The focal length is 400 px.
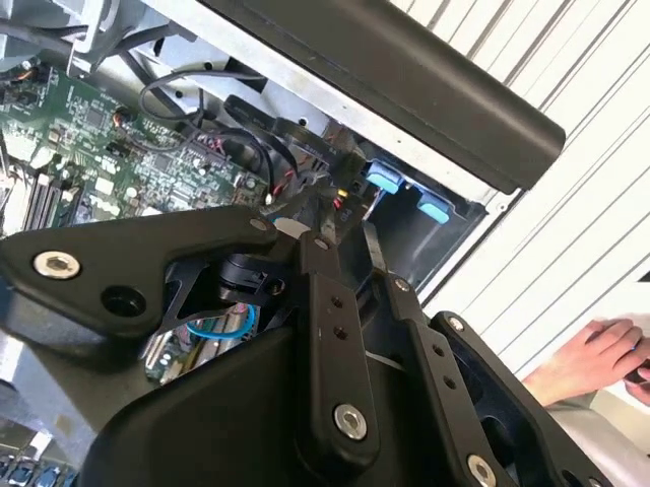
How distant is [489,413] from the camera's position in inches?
3.90

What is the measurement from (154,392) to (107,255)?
0.091 ft

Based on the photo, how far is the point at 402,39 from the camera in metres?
0.160

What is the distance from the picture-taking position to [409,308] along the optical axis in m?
0.116

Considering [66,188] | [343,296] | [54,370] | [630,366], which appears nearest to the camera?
[54,370]

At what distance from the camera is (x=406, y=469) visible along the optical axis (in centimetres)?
7.0

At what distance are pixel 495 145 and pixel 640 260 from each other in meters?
0.337

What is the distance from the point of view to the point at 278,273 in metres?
0.113

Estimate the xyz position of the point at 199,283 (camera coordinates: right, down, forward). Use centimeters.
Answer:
(-3.2, 1.1, 10.4)

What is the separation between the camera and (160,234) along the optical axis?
0.291 feet

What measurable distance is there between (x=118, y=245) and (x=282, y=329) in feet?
0.125

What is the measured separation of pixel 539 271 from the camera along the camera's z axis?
1.330 ft

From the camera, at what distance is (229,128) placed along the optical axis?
1.039 feet

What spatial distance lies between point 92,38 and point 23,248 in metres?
0.136

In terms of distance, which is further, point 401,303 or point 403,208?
point 403,208

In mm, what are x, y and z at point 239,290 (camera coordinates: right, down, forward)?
(-23, 13, 109)

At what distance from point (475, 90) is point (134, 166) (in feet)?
0.920

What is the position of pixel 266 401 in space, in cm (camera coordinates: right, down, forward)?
(-1.0, 2.8, 7.1)

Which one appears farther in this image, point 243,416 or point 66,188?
point 66,188

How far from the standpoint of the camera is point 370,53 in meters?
0.160

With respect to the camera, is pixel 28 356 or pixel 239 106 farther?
pixel 239 106

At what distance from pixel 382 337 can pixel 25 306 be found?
0.268ft

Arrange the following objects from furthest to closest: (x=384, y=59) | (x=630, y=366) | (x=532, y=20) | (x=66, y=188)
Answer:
1. (x=630, y=366)
2. (x=66, y=188)
3. (x=532, y=20)
4. (x=384, y=59)
